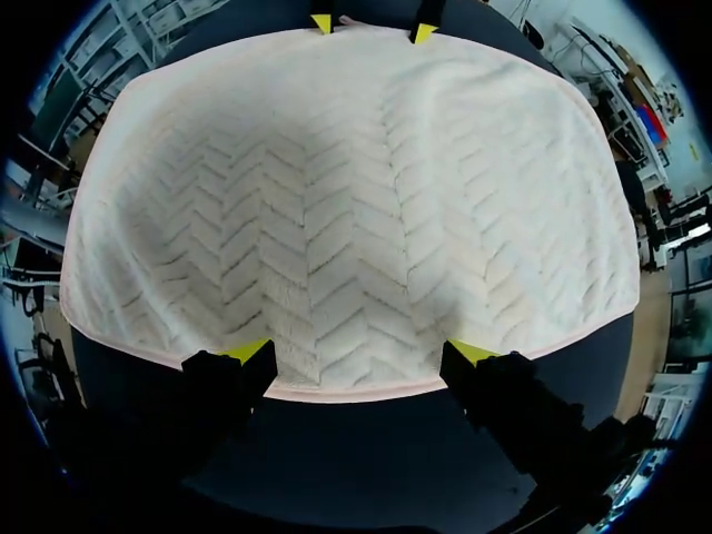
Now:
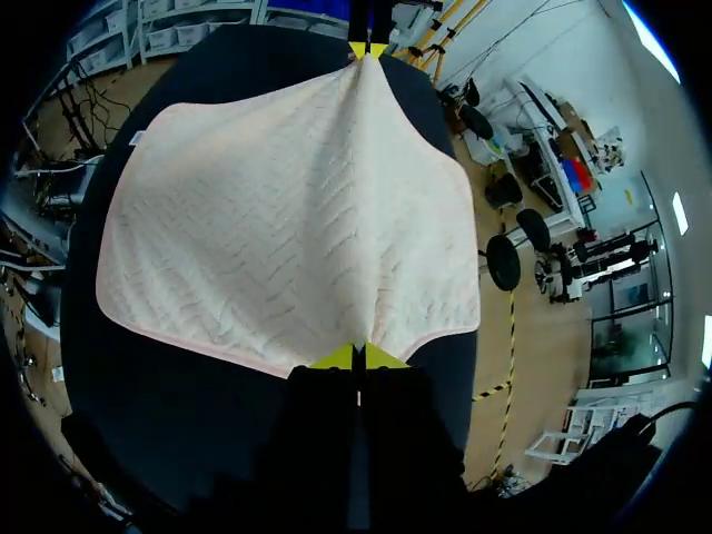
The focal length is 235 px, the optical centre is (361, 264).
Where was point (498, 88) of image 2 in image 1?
[552, 34]
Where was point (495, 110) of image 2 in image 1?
[556, 58]
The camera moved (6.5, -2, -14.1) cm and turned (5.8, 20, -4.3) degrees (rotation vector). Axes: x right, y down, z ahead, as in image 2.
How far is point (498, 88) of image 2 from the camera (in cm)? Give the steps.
Match in image 1: (552, 34)
Lens distortion: too large to triangulate
Depth: about 143.0 cm
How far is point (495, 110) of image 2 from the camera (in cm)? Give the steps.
Match in image 1: (556, 58)
Lens distortion: too large to triangulate
Depth: about 163.1 cm
